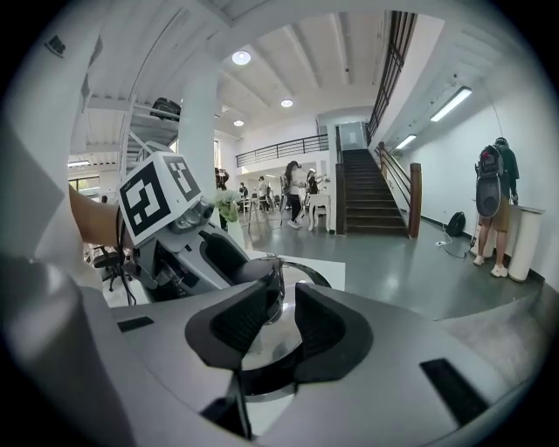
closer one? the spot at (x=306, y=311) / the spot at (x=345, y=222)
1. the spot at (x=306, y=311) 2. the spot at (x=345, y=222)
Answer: 1
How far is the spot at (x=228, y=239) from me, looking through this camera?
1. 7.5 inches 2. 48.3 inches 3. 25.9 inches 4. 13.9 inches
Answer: 1
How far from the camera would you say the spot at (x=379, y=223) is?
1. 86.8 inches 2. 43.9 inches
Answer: 1
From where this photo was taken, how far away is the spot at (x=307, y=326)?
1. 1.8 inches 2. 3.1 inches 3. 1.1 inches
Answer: 2
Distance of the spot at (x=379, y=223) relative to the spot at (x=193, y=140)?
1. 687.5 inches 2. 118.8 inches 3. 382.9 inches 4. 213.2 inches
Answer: 2
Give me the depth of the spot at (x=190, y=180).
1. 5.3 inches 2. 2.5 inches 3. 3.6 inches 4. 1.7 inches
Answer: 1
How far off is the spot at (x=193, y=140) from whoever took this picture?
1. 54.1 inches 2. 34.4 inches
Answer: 2
